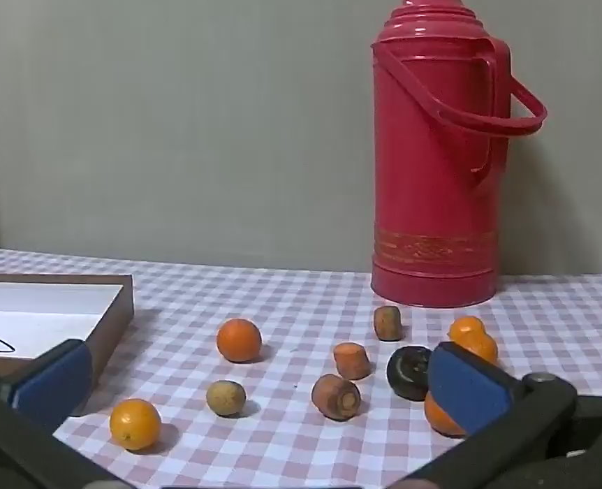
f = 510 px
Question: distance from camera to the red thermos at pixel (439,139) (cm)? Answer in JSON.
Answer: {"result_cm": 51.9}

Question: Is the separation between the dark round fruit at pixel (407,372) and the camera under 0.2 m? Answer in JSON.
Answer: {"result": false}

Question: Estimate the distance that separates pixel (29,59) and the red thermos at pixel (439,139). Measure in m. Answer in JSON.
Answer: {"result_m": 0.700}

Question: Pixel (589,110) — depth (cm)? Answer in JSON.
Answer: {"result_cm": 61.6}

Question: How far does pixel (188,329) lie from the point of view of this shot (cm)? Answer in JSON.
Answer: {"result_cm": 51.2}

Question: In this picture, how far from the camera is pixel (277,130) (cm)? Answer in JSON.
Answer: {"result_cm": 71.6}

